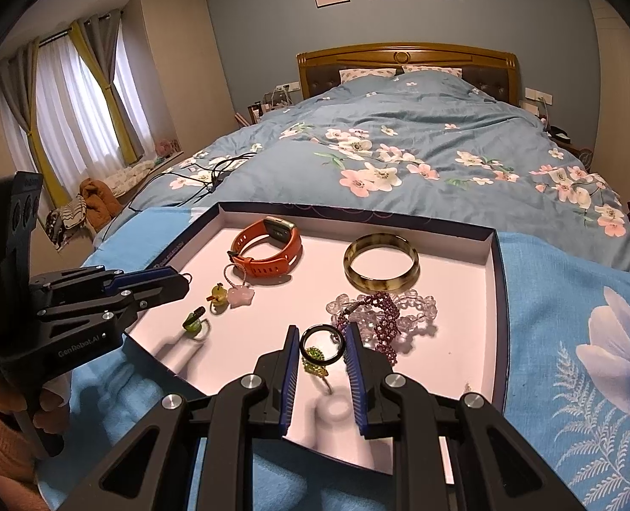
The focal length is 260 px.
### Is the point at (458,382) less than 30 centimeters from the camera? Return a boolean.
true

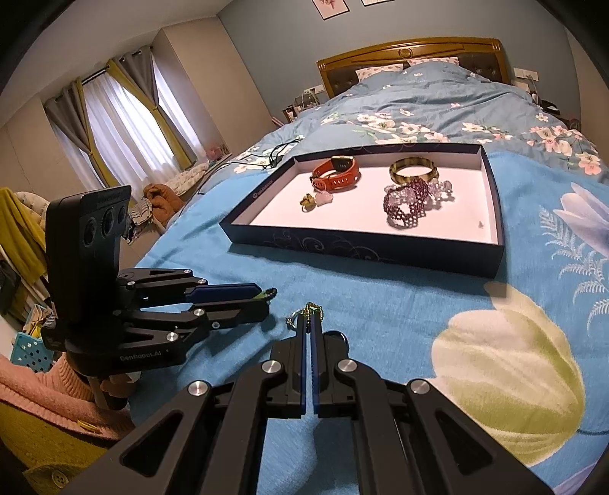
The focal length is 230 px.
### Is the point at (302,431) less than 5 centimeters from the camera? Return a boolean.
false

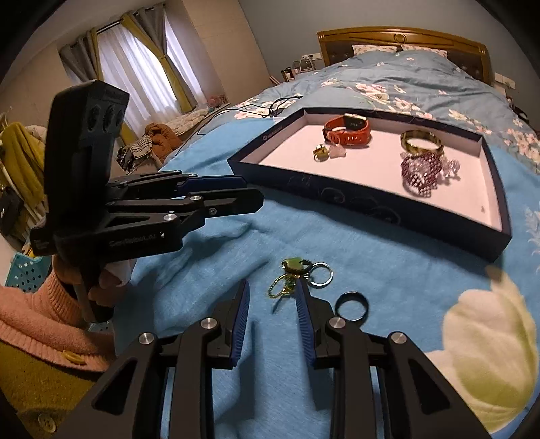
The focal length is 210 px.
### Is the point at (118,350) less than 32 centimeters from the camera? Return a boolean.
true

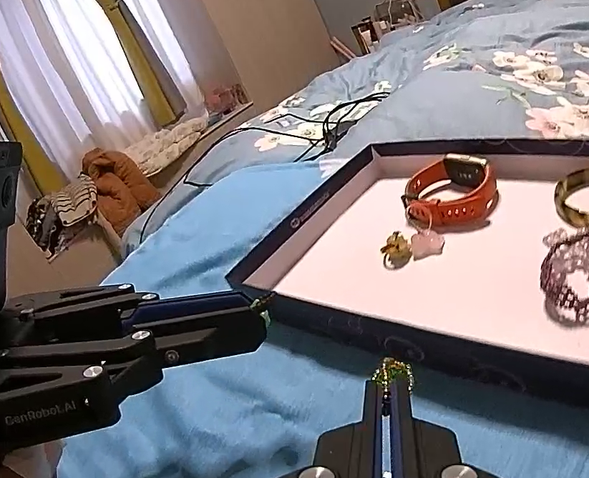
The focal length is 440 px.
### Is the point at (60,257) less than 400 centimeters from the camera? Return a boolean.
true

